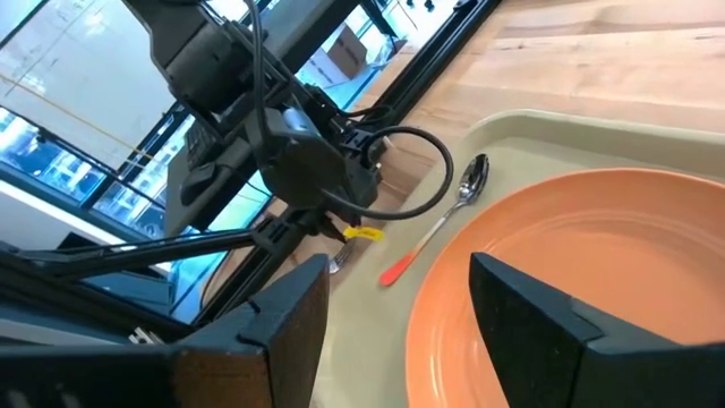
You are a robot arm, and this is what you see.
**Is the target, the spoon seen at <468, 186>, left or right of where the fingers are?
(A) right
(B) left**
A

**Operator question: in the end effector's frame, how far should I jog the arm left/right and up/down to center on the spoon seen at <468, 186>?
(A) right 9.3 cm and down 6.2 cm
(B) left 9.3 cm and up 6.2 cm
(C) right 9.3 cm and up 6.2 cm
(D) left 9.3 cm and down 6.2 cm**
A

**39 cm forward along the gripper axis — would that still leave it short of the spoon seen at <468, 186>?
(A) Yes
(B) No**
B

